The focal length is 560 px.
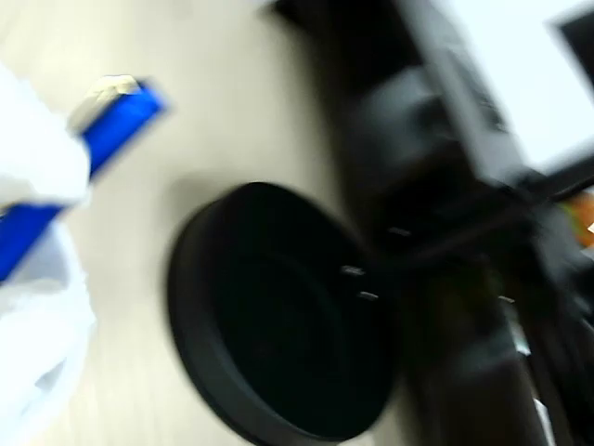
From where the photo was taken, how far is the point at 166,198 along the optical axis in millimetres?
231

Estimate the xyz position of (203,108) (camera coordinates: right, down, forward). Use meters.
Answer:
(-0.064, -0.069, 0.286)

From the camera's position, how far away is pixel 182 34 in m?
0.313

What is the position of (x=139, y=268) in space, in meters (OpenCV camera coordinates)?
(-0.070, 0.012, 0.200)

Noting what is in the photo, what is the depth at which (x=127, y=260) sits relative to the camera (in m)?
0.198

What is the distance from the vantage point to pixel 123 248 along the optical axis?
199 mm

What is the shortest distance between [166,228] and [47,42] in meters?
0.115

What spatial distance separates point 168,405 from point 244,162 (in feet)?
0.478

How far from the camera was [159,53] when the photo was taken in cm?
28.7

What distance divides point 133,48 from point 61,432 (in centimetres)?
21.1

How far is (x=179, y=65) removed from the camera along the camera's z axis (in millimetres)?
294

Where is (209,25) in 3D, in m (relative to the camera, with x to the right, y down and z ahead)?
(-0.077, -0.142, 0.341)

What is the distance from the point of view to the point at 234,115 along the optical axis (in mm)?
302

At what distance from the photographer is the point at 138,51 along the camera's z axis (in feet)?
0.900

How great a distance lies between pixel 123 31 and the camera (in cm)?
27.1

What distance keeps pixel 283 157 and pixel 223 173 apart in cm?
5.5
